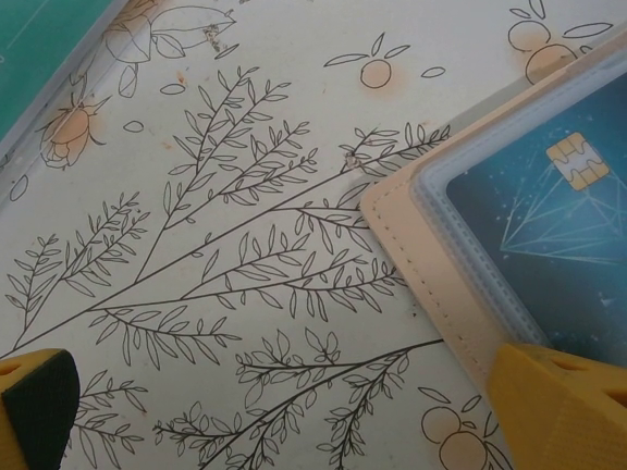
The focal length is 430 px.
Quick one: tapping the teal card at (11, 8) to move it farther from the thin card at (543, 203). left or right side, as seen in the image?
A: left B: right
B
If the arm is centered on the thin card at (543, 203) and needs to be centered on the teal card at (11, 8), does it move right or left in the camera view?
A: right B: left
B
